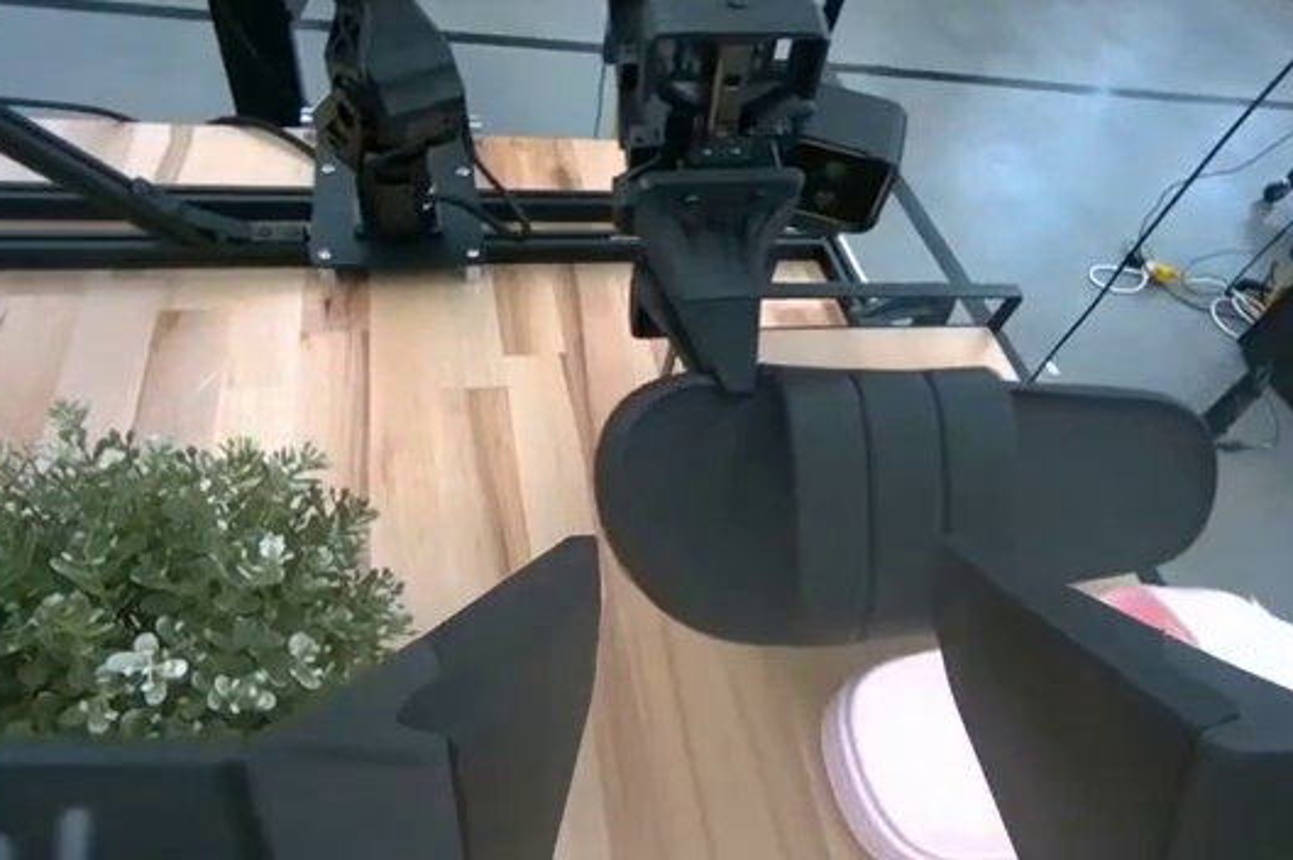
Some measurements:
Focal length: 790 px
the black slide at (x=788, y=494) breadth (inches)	3.6
